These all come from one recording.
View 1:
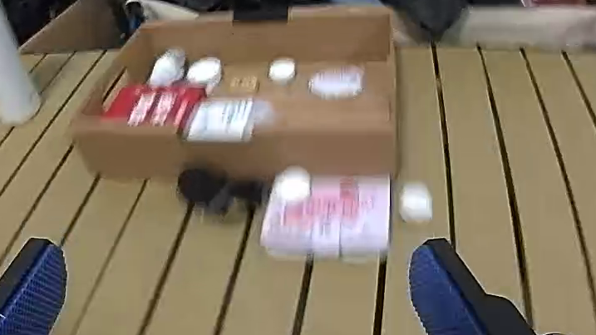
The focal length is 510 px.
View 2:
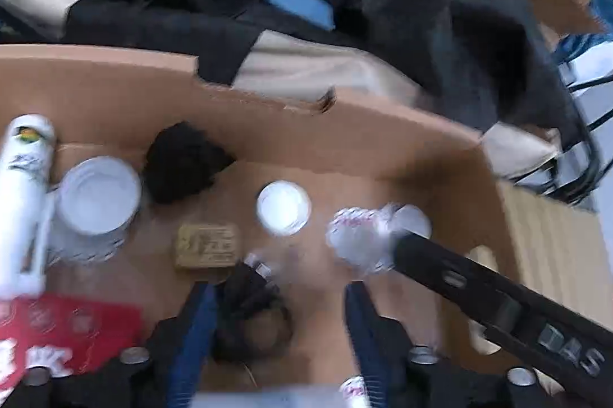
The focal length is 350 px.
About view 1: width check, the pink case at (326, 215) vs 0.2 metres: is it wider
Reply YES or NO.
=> NO
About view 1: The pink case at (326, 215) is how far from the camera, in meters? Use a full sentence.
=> The pink case at (326, 215) has a depth from the camera of 0.411 metres.
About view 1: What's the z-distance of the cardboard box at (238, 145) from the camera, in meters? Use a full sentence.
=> The scene depth at the cardboard box at (238, 145) is 0.451 metres.
